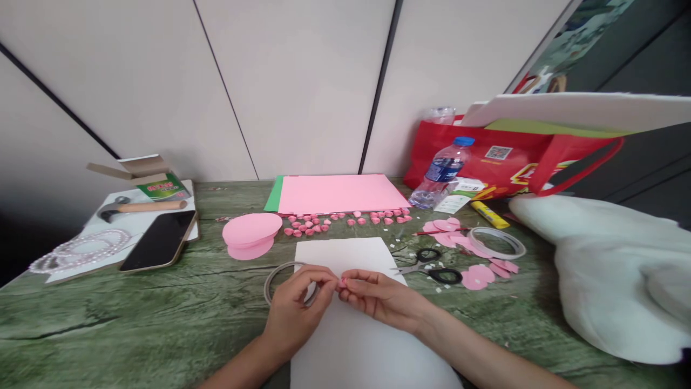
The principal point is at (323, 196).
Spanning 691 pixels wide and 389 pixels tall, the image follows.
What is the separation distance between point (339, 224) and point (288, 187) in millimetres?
234

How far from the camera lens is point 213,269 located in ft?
0.991

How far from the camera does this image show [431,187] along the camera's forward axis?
1.354 ft

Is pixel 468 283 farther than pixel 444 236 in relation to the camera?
No

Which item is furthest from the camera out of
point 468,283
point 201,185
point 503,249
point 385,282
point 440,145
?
point 201,185

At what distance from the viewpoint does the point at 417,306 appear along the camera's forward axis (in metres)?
0.201

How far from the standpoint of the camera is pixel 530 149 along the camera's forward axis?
0.340 m

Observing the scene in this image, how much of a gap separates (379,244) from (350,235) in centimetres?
6.2

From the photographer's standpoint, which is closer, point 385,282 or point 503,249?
point 385,282

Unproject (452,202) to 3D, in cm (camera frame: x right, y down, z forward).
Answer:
(31.1, 2.0, 41.3)

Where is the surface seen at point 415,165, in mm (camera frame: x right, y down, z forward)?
(277, -124, 517)

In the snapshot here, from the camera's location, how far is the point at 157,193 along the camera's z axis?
404 millimetres

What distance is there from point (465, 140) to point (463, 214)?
0.256m

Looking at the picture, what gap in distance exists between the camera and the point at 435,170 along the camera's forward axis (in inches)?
14.31

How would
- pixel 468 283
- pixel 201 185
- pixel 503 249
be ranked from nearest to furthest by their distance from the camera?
pixel 468 283 → pixel 503 249 → pixel 201 185

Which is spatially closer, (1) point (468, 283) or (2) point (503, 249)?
(1) point (468, 283)

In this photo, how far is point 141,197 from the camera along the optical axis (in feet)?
1.454

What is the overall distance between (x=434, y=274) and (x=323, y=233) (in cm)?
21.7

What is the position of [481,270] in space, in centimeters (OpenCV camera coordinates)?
(28.3, 17.6, 30.6)

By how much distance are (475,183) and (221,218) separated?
0.583 meters

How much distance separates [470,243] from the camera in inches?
13.97

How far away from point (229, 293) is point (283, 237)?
14.3 centimetres

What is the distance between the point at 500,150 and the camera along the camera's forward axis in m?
0.366
